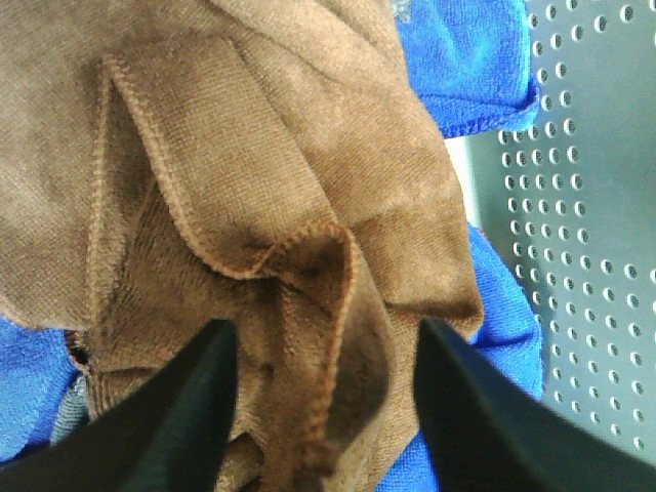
The perforated grey basket located at x=584, y=227 — how much sideways and how much up or down to line up?

right 9.6 cm, up 0.5 cm

Find the gripper displacement, left-right and up-down in the camera view, that aligns it with the towel located at x=257, y=174.

left 1.8 cm, up 3.5 cm

Depth estimate for the perforated grey basket located at x=584, y=227, please.

~18.7 cm

8 cm forward along the gripper axis — would that still leave it short of the towel located at x=257, y=174?

no

